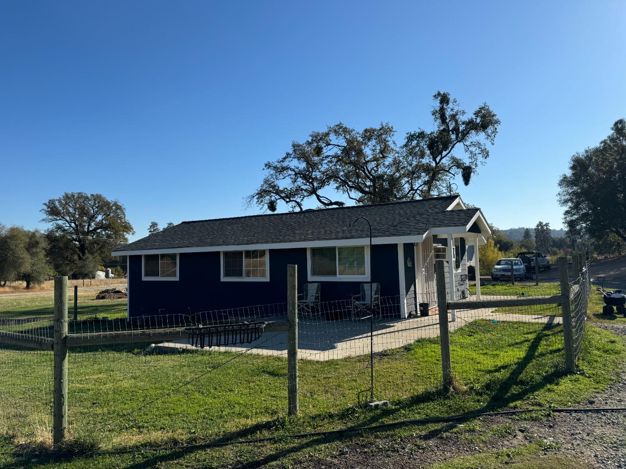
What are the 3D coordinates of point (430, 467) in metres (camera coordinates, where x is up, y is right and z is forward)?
(-1.81, 0.91, 3.29)

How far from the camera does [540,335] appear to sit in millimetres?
8414

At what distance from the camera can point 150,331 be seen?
162 inches

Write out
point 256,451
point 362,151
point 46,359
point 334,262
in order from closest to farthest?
point 256,451 < point 46,359 < point 334,262 < point 362,151

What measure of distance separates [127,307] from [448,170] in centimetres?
2357

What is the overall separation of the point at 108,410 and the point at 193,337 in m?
1.68

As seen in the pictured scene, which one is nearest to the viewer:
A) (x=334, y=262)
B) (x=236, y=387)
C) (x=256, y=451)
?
(x=256, y=451)

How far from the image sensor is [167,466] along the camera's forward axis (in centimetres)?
344

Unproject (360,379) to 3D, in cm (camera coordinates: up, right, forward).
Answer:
(-202, 66, 589)

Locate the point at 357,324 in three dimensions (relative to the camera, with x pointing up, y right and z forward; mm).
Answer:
(-2415, 1202, 11398)

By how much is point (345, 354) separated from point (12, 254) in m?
46.1

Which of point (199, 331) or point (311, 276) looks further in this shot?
point (311, 276)

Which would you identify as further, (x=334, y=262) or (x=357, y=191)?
(x=357, y=191)

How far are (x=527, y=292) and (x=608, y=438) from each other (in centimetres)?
1392

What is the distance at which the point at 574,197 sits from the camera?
43062mm

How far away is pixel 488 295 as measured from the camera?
1606cm

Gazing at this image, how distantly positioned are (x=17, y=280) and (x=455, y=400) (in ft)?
176

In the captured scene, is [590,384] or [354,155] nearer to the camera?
[590,384]

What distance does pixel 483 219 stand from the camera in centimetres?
1484

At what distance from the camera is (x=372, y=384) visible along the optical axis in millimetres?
4926

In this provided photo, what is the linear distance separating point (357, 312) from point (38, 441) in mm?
9313

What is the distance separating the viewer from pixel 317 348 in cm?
841

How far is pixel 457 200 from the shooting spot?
14398 mm
